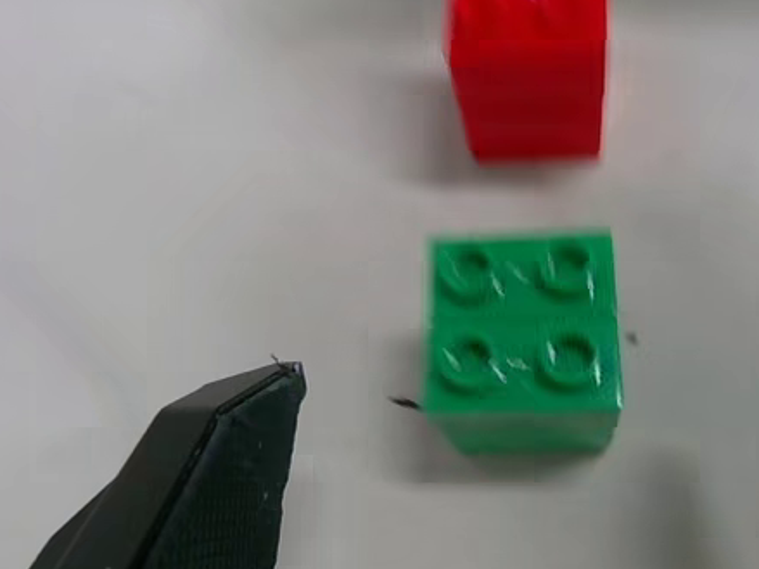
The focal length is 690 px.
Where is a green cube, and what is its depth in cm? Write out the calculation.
Location: (523, 351)
Opposite edges: (427, 349), (617, 341)
Apparent size = sqrt((617 - 427)^2 + (349 - 341)^2) = 190 px
Real size: about 3.1 cm
Distance = focal length * real size / apparent size = 690 * 3.1 / 190 = 11.3 cm
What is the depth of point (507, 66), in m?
0.129
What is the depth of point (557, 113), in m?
0.140
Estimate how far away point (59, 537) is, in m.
0.062
